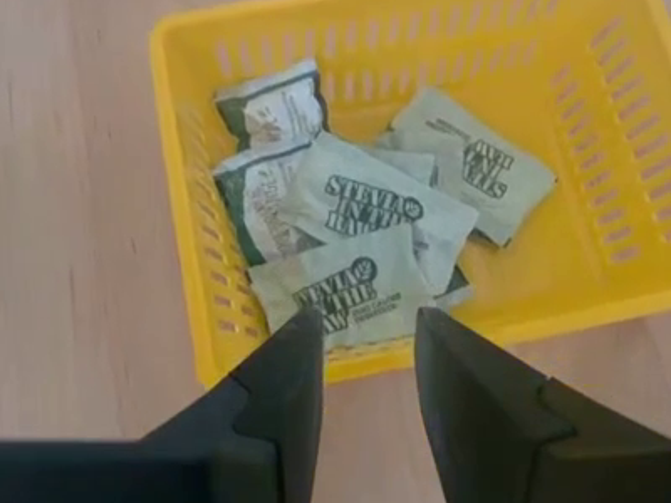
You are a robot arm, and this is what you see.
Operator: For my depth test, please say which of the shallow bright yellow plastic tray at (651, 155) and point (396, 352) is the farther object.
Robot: the shallow bright yellow plastic tray at (651, 155)
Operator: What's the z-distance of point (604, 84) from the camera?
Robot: 18.6cm
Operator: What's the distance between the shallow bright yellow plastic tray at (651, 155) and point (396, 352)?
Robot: 10.7cm
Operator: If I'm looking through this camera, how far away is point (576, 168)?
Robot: 20.3cm
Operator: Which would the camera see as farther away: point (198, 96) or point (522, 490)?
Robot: point (198, 96)
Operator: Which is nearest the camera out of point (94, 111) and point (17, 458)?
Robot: point (17, 458)
